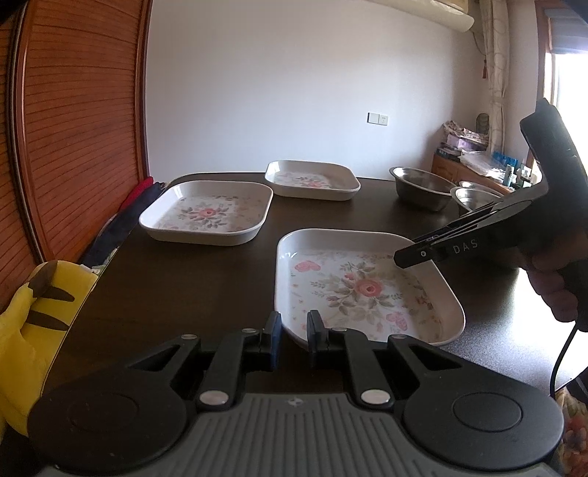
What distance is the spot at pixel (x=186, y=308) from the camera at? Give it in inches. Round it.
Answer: 8in
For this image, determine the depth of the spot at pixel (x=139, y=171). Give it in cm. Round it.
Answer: 107cm
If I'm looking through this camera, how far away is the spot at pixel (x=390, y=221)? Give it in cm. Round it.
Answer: 36cm
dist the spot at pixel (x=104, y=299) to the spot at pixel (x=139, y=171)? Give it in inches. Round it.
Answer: 44in
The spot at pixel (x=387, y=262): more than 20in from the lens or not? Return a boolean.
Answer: false
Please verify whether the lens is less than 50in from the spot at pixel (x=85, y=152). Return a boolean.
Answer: true
